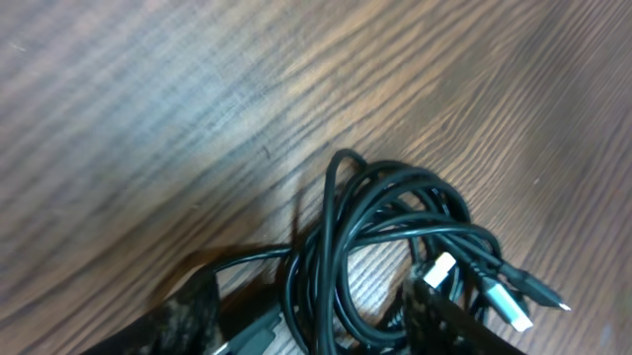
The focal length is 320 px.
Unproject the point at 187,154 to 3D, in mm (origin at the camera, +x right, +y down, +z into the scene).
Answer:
(-53, -10, 131)

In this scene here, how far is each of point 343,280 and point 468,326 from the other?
74mm

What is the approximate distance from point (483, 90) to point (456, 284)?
108 millimetres

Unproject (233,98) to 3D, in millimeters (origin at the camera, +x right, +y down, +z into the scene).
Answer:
(-36, -34, 137)

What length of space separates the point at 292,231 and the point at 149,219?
5.9cm

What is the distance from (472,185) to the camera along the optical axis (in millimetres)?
177

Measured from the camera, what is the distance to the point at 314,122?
0.486 ft

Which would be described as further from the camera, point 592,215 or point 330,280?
point 592,215

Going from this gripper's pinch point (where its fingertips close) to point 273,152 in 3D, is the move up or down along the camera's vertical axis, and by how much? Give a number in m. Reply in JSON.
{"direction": "up", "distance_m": 0.045}

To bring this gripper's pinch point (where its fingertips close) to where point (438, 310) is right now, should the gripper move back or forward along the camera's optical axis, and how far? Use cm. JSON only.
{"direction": "back", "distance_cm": 2.3}

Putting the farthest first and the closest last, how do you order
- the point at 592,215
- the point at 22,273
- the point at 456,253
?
the point at 592,215 → the point at 456,253 → the point at 22,273

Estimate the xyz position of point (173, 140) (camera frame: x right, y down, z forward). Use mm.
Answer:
(-58, -15, 129)

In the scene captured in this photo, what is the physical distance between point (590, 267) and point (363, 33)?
20.8 cm

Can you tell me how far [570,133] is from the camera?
0.663 ft

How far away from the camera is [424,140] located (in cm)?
16.7

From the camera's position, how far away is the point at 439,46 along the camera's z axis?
171mm

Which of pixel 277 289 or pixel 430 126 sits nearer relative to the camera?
pixel 277 289

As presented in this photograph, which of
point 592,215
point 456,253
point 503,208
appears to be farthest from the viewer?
point 592,215

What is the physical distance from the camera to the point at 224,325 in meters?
0.127

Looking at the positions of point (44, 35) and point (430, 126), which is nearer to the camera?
point (44, 35)

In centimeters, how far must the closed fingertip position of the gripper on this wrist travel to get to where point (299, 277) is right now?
4.6

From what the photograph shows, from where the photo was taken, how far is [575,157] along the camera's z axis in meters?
0.203

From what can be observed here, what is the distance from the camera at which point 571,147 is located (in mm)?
202

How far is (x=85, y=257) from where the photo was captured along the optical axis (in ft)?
0.391

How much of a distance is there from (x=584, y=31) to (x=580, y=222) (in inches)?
4.90

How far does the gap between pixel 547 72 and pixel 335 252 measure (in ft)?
0.585

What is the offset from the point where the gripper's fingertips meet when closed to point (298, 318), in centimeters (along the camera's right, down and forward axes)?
(-0.7, 2.7, 4.4)
